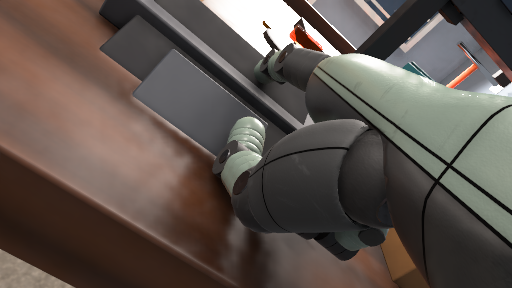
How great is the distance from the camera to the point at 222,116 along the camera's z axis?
0.208m

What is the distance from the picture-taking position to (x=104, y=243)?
5.05 inches

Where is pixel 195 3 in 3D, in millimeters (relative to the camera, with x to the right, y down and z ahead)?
(-44, -103, 245)

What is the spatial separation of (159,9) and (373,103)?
174mm

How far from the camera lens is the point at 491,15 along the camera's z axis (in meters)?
0.683

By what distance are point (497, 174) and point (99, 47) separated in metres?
0.193

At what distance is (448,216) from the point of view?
65 mm

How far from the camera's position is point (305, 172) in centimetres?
9.9

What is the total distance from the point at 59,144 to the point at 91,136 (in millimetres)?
15

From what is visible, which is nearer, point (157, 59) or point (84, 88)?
point (84, 88)

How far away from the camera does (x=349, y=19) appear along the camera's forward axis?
115.51 inches

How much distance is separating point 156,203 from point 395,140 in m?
0.098

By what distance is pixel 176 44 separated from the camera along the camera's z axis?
21.9 centimetres

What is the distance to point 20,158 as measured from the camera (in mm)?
112

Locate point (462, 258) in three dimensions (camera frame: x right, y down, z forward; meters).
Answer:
(0.039, 0.022, 0.063)

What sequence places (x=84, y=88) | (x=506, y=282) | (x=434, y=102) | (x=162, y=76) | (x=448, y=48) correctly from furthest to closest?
1. (x=448, y=48)
2. (x=162, y=76)
3. (x=84, y=88)
4. (x=434, y=102)
5. (x=506, y=282)

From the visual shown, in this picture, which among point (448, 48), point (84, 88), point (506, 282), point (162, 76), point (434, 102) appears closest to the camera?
point (506, 282)

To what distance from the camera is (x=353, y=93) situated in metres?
0.109

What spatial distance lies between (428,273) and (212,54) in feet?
0.632

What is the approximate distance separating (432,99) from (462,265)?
0.040 metres

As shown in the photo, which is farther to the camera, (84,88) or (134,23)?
(134,23)

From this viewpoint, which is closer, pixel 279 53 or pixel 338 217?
pixel 338 217

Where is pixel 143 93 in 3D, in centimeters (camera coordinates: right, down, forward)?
(-6.2, -2.8, 18.3)
